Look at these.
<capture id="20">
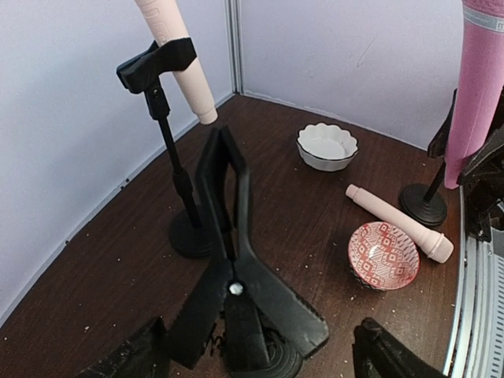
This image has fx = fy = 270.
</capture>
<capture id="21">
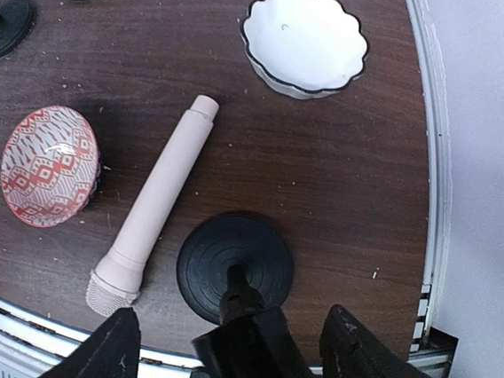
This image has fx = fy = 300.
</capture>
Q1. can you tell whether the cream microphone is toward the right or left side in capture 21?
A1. Left

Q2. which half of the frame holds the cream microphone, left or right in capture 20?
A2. Right

